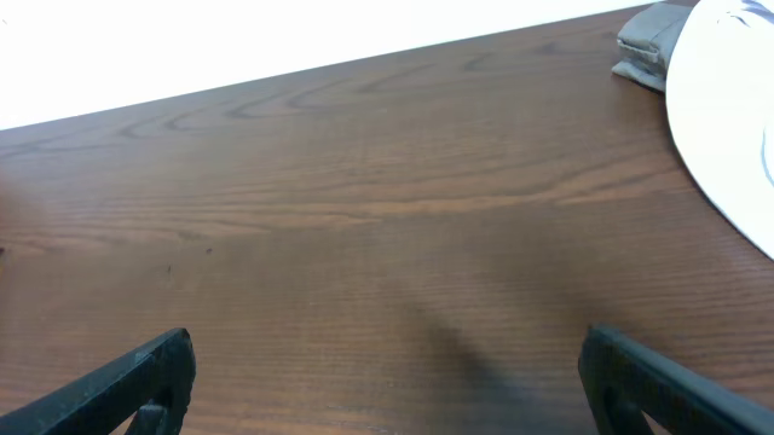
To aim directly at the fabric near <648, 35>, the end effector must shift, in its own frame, up.
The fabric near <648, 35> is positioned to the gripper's right.
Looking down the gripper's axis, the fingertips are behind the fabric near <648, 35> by 315 millimetres.
